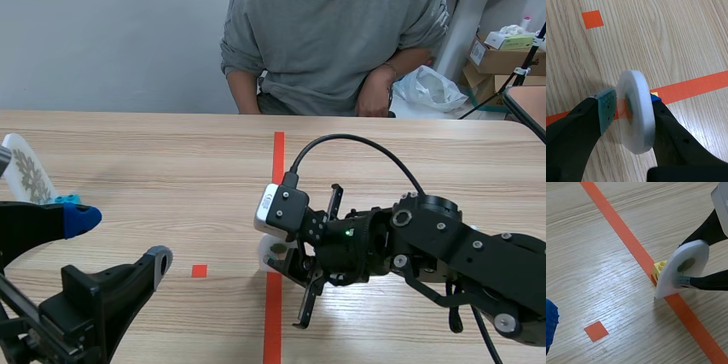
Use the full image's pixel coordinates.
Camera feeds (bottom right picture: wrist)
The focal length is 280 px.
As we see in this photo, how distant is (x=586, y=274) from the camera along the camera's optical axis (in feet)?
1.126

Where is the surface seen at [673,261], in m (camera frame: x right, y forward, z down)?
(0.037, 0.286, -0.011)

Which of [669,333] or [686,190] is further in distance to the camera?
[686,190]

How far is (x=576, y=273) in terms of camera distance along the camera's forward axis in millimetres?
343

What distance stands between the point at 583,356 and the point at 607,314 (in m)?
0.056

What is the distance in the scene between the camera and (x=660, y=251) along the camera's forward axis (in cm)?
38.0

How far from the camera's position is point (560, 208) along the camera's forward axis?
409mm

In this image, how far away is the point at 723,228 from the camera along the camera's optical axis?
0.224m

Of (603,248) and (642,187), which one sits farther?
(642,187)

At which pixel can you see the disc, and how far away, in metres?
[682,267], 0.299 metres

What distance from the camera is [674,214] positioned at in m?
0.429

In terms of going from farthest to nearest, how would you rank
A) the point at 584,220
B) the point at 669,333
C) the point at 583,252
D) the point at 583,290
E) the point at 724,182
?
the point at 584,220 → the point at 583,252 → the point at 583,290 → the point at 669,333 → the point at 724,182

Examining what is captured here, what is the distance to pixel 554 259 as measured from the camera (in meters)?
0.352

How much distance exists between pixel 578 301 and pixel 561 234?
109 millimetres

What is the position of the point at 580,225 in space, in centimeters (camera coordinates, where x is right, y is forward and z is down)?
(-7.9, 39.3, -6.5)

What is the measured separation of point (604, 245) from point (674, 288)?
11.5 cm

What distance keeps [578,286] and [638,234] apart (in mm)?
118

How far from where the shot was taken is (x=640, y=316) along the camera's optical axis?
316mm
